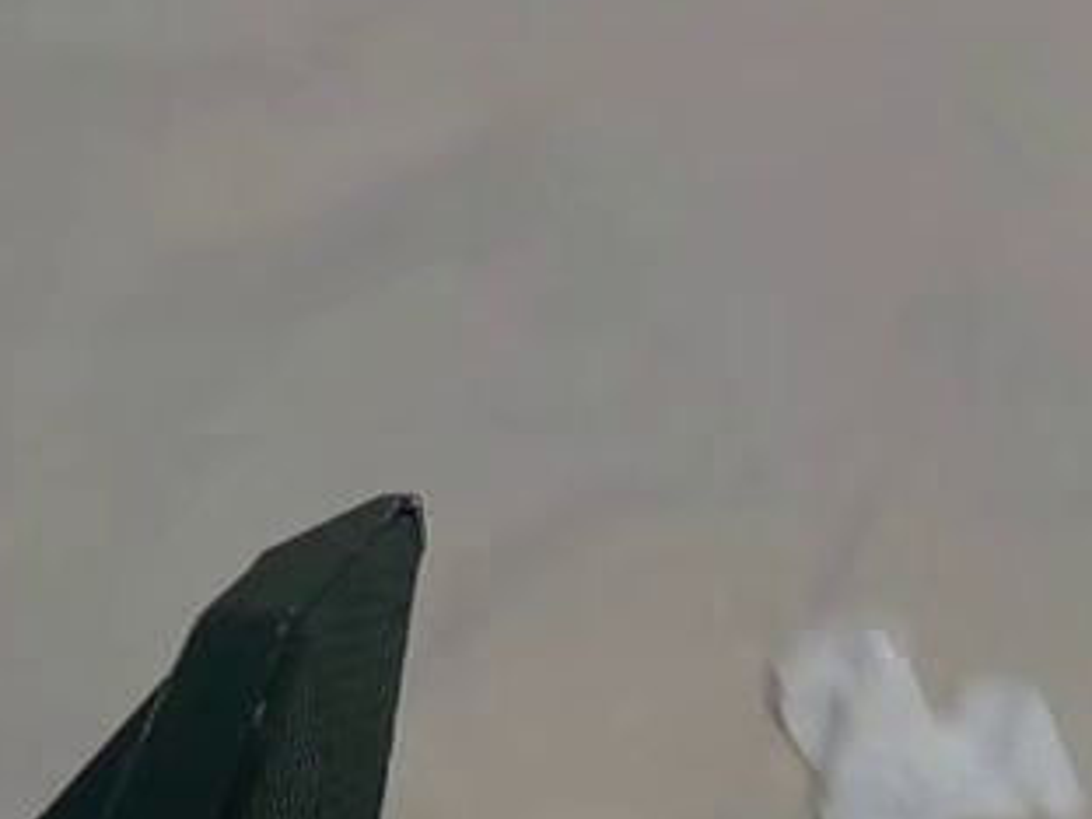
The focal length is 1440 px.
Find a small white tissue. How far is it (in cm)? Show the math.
Position in the image: (911, 778)
Opposite edges: (807, 756), (1043, 709)
Apparent size = √((1043 - 807)² + (756 - 709)²) = 241 px
True size ≈ 5.6 cm
Depth = focal length · true size / apparent size = 1440 · 5.6 / 241 = 33.5 cm
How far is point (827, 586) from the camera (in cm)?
35.5
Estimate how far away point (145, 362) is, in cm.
39.2
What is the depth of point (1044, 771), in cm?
31.5
